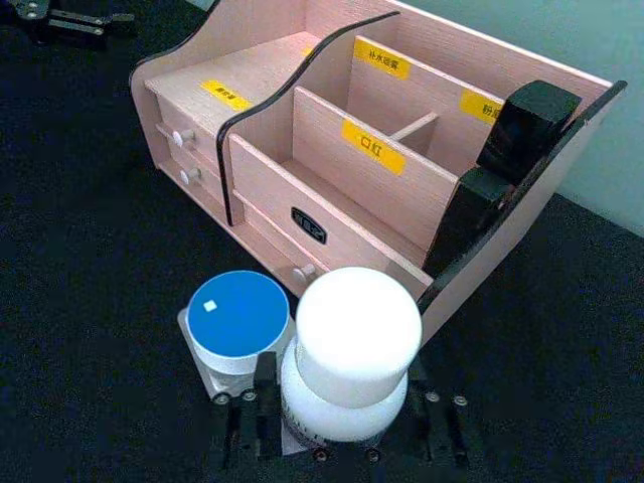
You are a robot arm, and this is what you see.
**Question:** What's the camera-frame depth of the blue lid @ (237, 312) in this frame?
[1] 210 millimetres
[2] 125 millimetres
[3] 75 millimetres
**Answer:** [1] 210 millimetres

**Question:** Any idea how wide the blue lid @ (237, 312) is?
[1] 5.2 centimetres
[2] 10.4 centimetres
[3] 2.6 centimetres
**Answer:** [1] 5.2 centimetres

